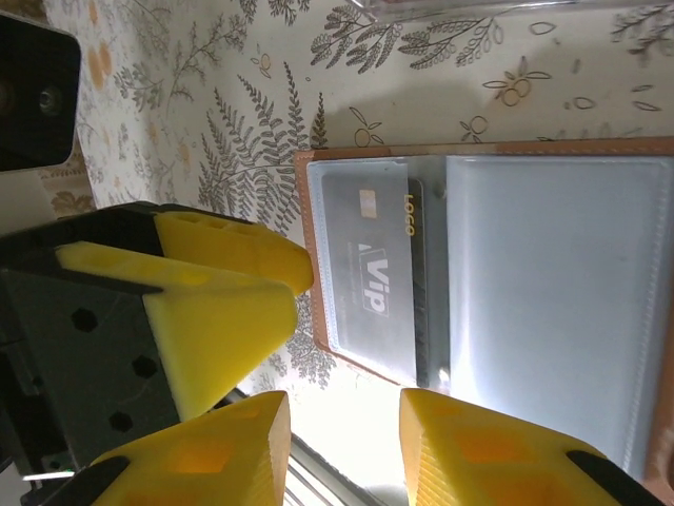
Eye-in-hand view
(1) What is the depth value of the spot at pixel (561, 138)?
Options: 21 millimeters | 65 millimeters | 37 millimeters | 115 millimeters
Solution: 115 millimeters
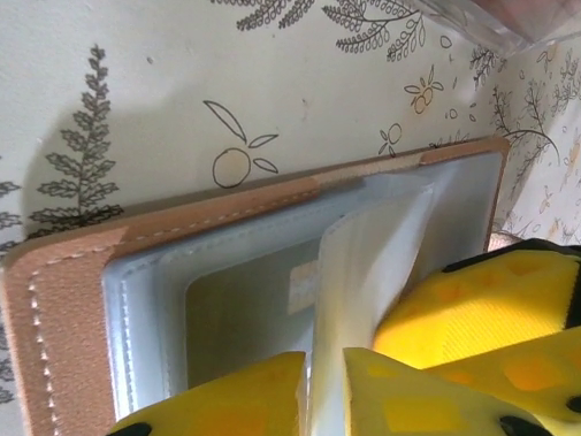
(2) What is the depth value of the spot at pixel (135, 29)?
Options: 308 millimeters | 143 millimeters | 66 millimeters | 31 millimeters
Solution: 66 millimeters
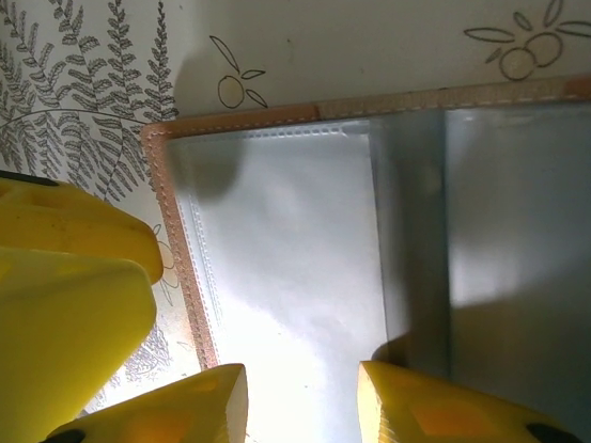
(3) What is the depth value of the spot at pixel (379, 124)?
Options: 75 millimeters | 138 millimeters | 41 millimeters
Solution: 75 millimeters
